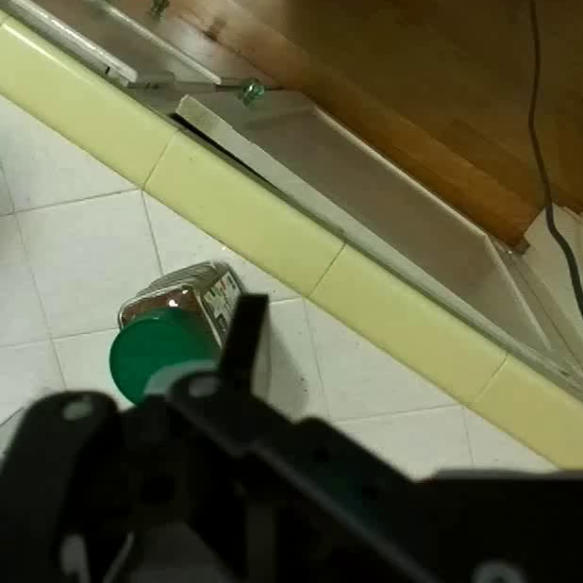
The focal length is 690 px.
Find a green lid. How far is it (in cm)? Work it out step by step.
Location: (163, 341)
Endpoints: (111, 373), (206, 326)
Size in pixels = √((206 − 111)² + (373 − 326)²) = 106 px
True size ≈ 6.9 cm
Distance from the camera = focal length × true size / size in pixels = 690 × 6.9 / 106 = 44.9 cm
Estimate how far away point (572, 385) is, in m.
0.558
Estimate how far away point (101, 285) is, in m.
0.564
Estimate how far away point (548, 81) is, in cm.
130.8
